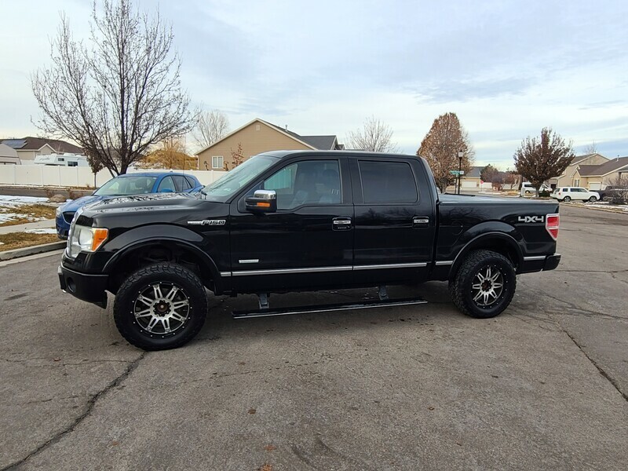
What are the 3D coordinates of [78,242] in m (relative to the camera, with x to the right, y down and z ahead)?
(-2.32, 0.07, 4.17)

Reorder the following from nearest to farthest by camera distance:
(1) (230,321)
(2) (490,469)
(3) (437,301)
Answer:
(2) (490,469) → (1) (230,321) → (3) (437,301)

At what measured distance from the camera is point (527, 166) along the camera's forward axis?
4997 centimetres

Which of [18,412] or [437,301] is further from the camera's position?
[437,301]

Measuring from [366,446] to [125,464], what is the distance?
1.48m

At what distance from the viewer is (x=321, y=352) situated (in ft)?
13.8

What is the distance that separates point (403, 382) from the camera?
3605 millimetres

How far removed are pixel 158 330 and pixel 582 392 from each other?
384cm

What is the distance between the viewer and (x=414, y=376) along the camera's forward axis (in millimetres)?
3723

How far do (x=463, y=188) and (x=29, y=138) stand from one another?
76.7 meters

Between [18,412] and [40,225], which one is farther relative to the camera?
[40,225]

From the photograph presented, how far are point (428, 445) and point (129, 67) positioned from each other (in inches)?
555

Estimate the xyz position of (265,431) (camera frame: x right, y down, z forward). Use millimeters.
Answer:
(-329, 1336, 2895)

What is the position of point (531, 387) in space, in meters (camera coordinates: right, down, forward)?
(1.83, 1.28, 3.57)

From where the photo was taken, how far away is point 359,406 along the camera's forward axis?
323 cm

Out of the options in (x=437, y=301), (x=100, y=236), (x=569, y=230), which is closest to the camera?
(x=100, y=236)

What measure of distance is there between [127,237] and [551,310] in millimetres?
5362

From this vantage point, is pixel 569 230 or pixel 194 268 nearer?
pixel 194 268

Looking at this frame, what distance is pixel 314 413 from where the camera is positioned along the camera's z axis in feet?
10.2

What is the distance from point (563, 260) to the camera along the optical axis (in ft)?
31.0

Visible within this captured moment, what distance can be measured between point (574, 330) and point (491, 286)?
1016mm

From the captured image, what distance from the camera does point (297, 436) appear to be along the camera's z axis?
284 cm

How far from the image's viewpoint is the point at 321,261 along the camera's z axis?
463 centimetres
